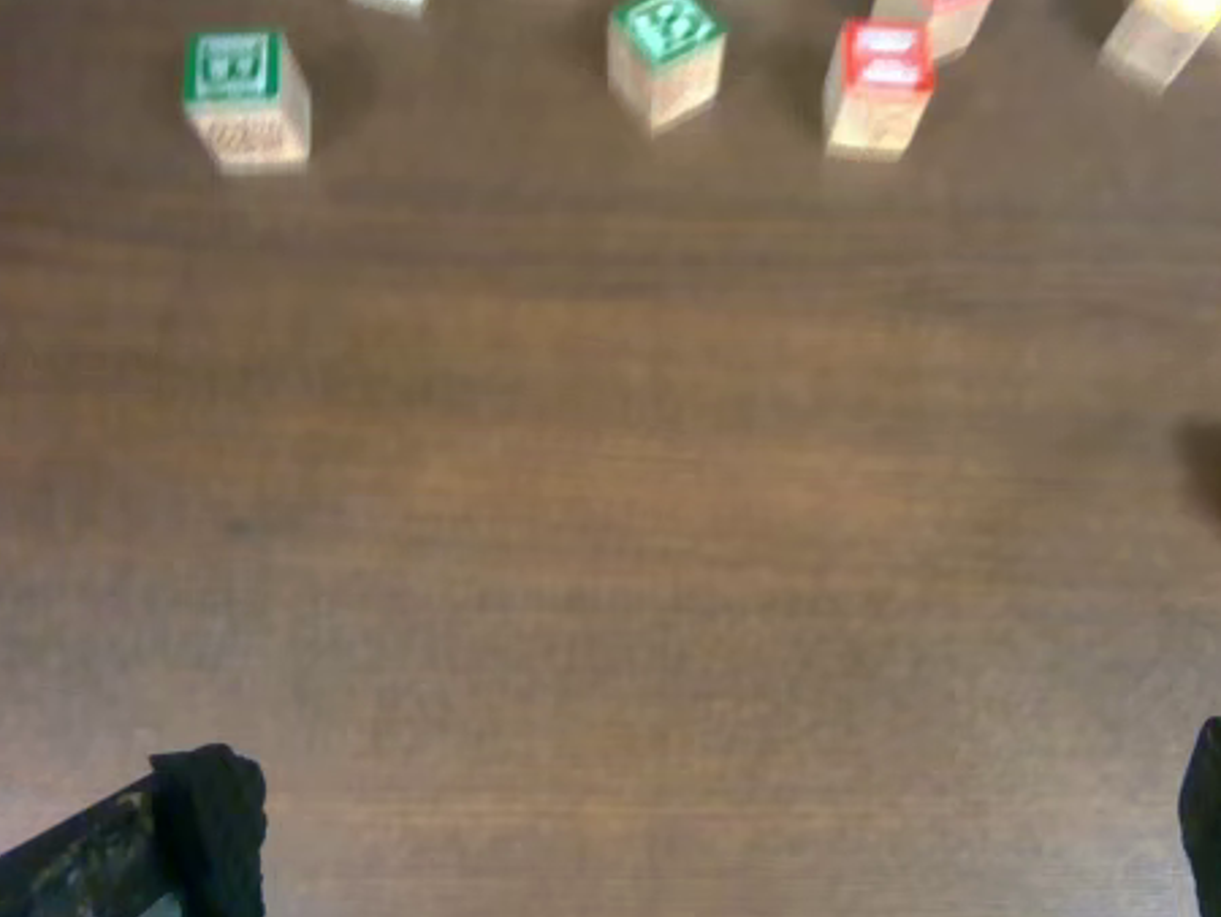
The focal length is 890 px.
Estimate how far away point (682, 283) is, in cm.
30.5
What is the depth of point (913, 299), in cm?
30.9
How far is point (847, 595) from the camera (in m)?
0.27
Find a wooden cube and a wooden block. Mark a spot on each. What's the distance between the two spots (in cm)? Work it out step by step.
Wooden cube: at (660, 85), depth ~ 30.4 cm
Wooden block: at (245, 88), depth ~ 28.1 cm
Offset across the image ~ 13.3 cm
Depth offset = 30.4 - 28.1 = 2.3 cm
Total distance = sqrt(offset across the image**2 + depth offset**2) = sqrt(13.3**2 + 2.3**2) = 13.5 cm
